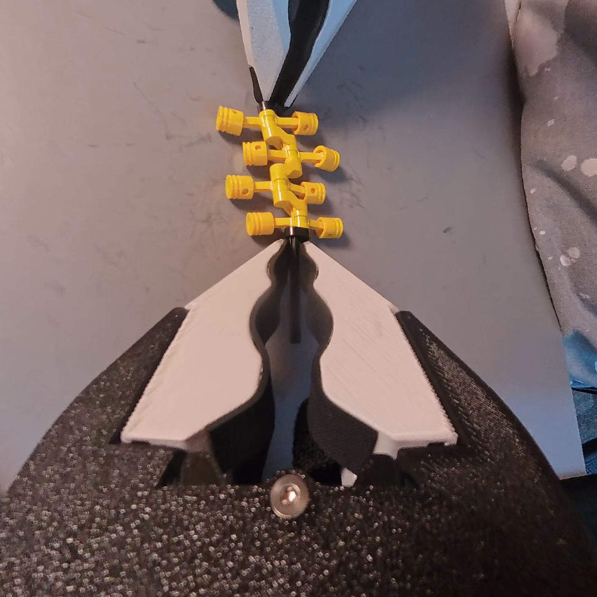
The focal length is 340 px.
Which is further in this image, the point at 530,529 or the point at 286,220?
the point at 286,220

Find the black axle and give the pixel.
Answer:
(294, 290)

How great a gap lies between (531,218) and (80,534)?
265 millimetres

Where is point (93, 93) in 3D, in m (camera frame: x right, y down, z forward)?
(-0.077, -0.078, 0.124)

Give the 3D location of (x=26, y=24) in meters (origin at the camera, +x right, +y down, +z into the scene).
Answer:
(-0.097, -0.098, 0.115)

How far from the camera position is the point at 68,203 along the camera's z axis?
120 millimetres

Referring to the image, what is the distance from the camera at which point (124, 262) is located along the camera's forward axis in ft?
0.416

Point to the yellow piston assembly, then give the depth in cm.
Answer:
(283, 172), 14.4 cm

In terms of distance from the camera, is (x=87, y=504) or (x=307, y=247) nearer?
(x=87, y=504)

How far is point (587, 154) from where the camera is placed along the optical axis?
0.603 ft

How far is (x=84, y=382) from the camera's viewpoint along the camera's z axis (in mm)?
121

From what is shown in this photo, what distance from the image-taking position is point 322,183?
153mm

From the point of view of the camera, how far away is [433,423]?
0.069 m

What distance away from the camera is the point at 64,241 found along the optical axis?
0.391 ft

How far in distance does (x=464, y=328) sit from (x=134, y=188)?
0.595 feet

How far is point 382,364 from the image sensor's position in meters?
0.081

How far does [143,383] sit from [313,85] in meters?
0.158
